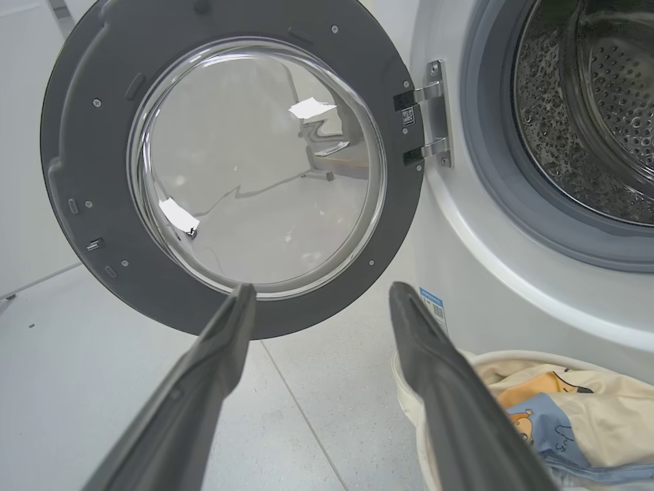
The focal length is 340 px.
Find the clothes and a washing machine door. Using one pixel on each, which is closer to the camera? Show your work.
Clothes: at (576, 415), depth ≈ 30.2 cm
Washing machine door: at (92, 170), depth ≈ 34.6 cm
Depths: 30.2 < 34.6
Closer to the camera: clothes
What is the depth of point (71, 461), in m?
0.723
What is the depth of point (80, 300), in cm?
156.8
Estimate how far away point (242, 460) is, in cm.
61.6
